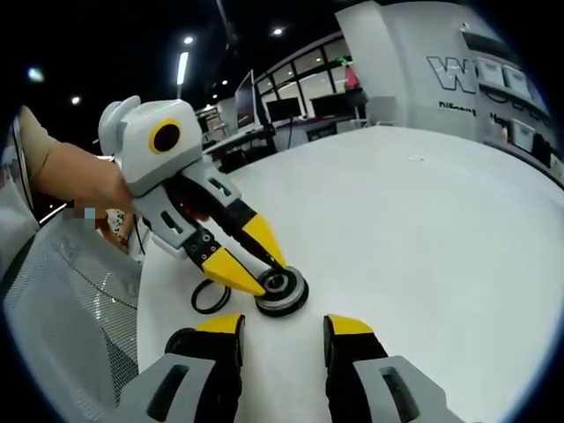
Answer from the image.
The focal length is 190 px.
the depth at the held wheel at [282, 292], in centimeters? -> 13.1 centimeters.
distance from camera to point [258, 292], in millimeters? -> 126 millimeters.
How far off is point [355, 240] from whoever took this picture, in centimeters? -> 18.7 centimeters.
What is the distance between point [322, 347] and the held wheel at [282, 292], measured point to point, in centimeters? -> 5.1 centimeters.
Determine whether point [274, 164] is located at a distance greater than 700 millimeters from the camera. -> No.
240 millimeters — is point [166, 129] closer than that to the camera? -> Yes.
